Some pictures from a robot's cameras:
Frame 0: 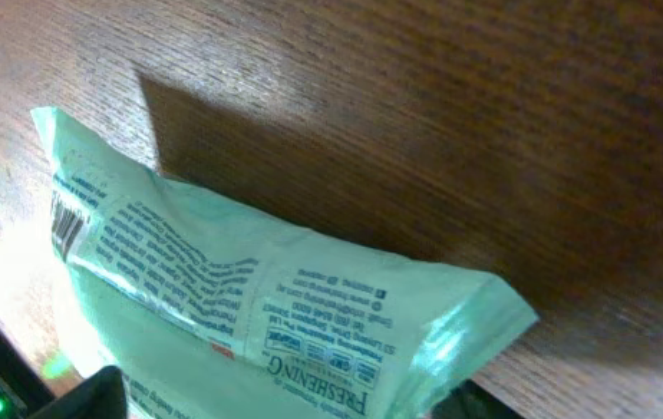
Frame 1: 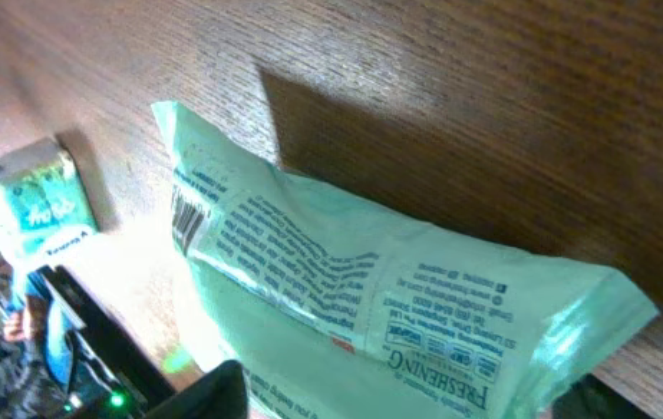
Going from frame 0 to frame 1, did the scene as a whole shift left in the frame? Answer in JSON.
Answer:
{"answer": "no"}
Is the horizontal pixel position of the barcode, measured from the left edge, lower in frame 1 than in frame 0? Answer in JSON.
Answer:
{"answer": "no"}
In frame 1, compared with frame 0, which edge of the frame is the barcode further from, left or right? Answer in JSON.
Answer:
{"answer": "left"}
